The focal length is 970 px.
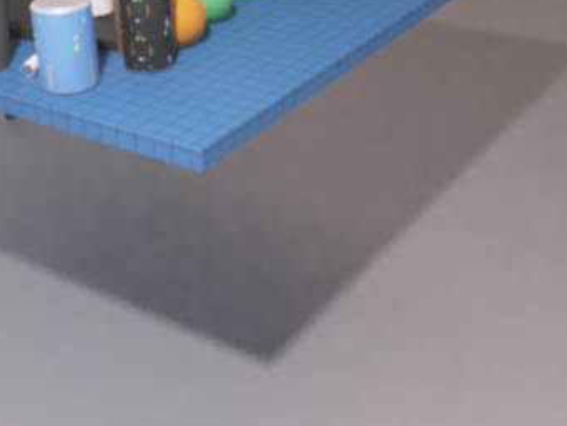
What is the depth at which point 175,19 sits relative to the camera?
48.72 inches

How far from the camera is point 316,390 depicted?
1606 mm

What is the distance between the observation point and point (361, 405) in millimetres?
1577

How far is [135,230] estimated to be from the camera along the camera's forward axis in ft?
6.660

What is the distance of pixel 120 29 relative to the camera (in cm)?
124.3
